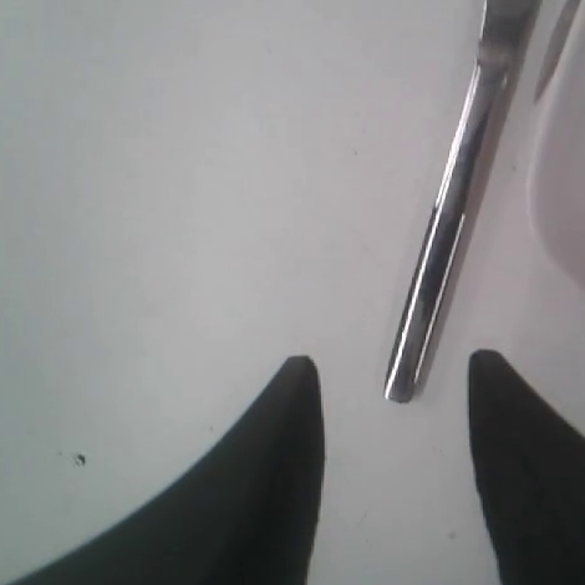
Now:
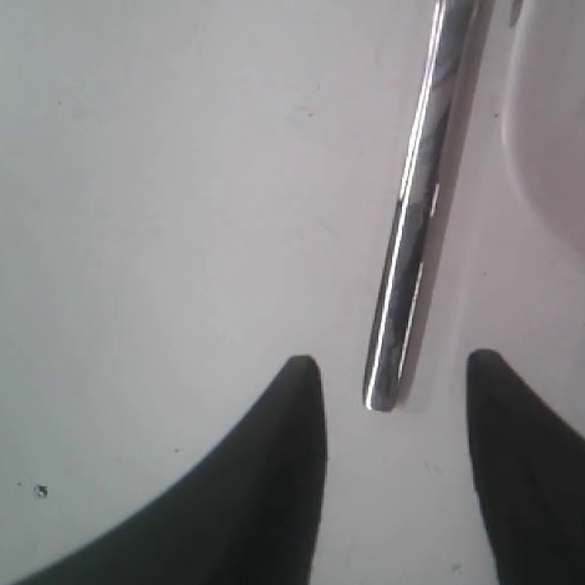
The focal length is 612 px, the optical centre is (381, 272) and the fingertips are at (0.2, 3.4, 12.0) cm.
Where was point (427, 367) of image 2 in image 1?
[441, 365]
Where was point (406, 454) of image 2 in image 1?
[417, 440]
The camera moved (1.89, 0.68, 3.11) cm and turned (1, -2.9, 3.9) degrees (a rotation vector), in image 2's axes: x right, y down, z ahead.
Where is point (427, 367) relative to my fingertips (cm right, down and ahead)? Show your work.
Match in image 1: (441, 365)
Lens distortion: small
Without the rotation = (441, 365) rotated by (-1, 2.9, -3.9) degrees = (479, 371)
Shift in x = 479 - 427 = 52 px
Pixels from centre = 479 - 381 = 98 px
Depth = (focal length × move right - pixels from centre × move ahead) / shift = (612 × 1.89 - 98 × 3.11) / 52 = (1156.68 - 304.78) / 52 = 851.9 / 52 = 16.4 cm
Right of the camera = (x - centre x) × depth / focal length = (427 - 381) × 16.4 / 612 = 1.2 cm
Down from the camera = (y - centre y) × depth / focal length = (367 - 272) × 16.4 / 612 = 2.5 cm
From the fingertips = (right, down, depth) - fingertips = (1.2, 2.5, 16.4) - (0.2, 3.4, 12.0) = (1.0, -0.9, 4.4) cm
Is that point where the fingertips would close? no
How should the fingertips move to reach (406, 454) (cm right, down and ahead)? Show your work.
Match in image 1: (417, 440)
Lens distortion: small
Without the rotation = (417, 440) rotated by (-1, 2.9, -3.9) degrees = (460, 448)
Shift in x = 460 - 406 = 54 px
Pixels from centre = 460 - 381 = 79 px
Depth = (focal length × move right - pixels from centre × move ahead) / shift = (612 × 1.89 - 79 × 3.11) / 54 = (1156.68 - 245.69) / 54 = 910.99 / 54 = 16.9 cm
Right of the camera = (x - centre x) × depth / focal length = (406 - 381) × 16.9 / 612 = 0.7 cm
Down from the camera = (y - centre y) × depth / focal length = (454 - 272) × 16.9 / 612 = 5.0 cm
From the fingertips = (right, down, depth) - fingertips = (0.7, 5.0, 16.9) - (0.2, 3.4, 12.0) = (0.5, 1.6, 4.9) cm
Is that point where the fingertips would close? no
